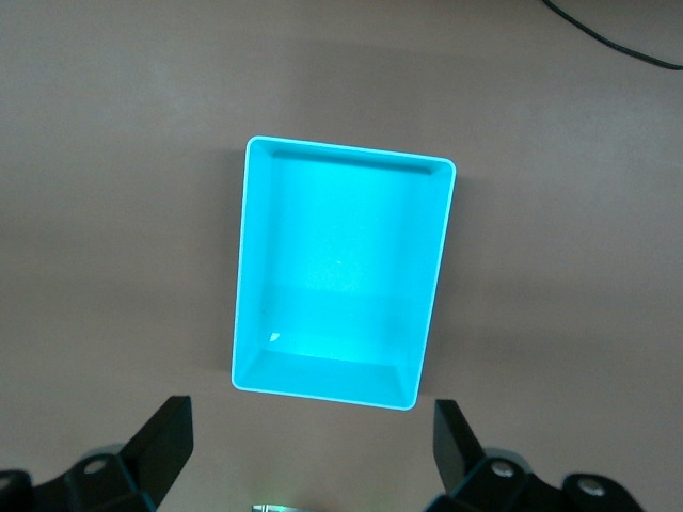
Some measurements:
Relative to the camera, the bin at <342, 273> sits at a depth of 596mm.
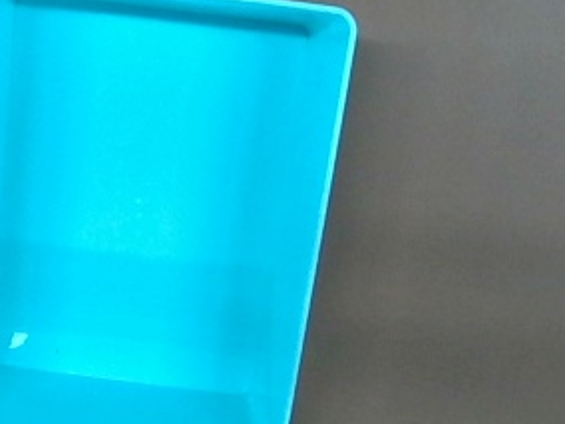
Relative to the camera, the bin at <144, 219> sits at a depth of 586mm.
